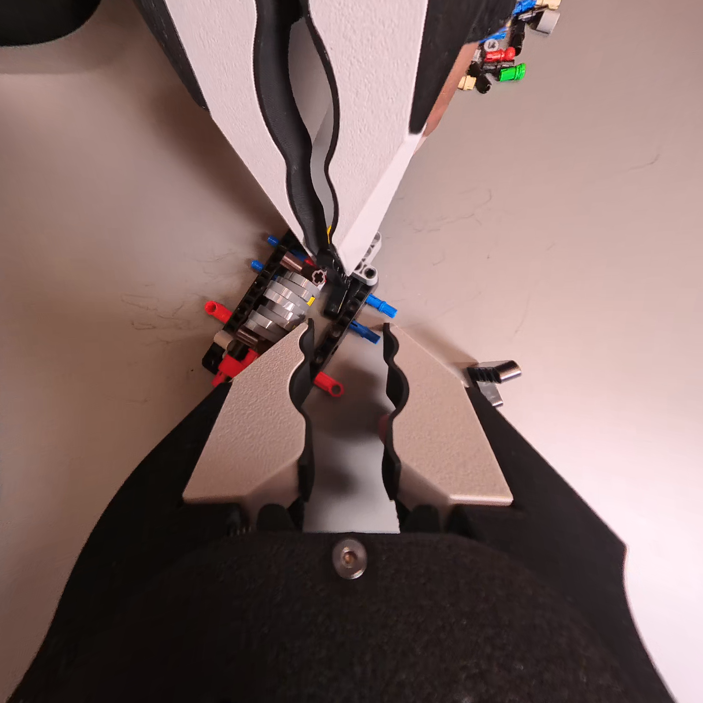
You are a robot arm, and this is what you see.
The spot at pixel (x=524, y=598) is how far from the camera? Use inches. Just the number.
1.8
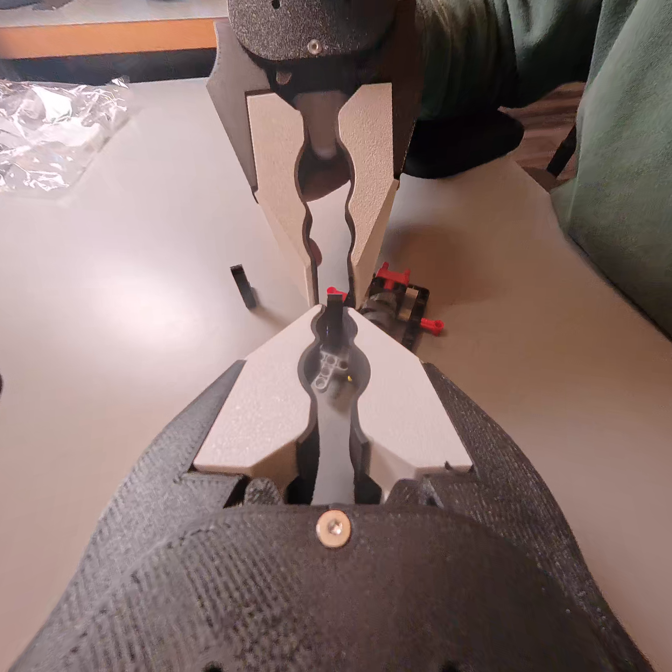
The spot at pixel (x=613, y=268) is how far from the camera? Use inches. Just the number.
8.4
